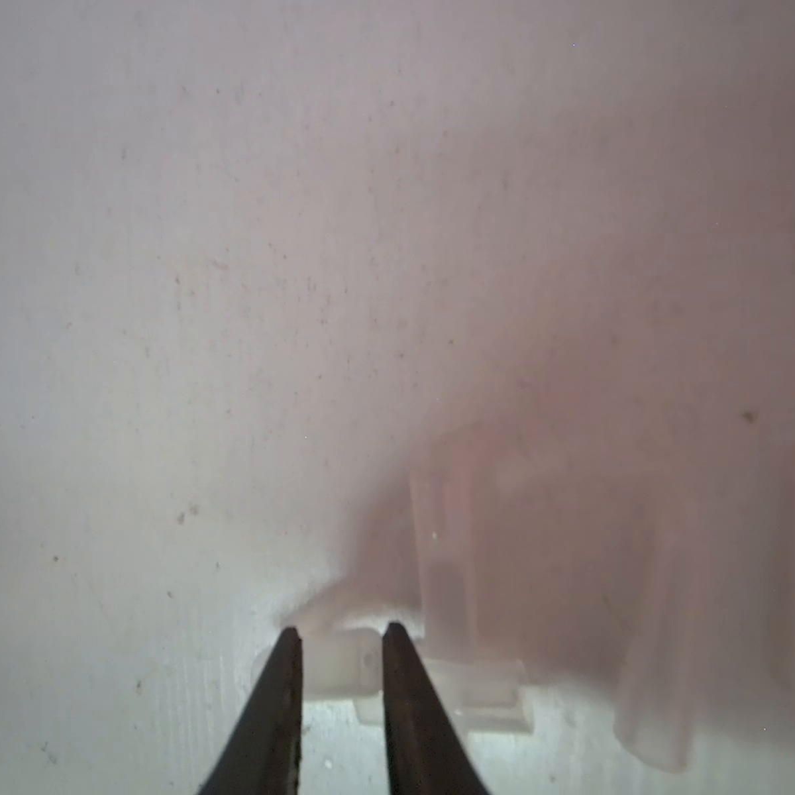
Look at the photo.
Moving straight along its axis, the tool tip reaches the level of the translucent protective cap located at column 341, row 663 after 1.4 centimeters.
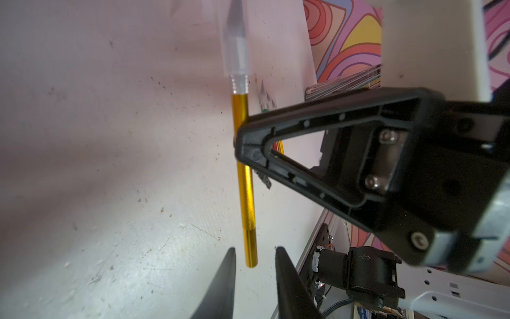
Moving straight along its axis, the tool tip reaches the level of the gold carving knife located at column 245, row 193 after 1.7 centimeters.
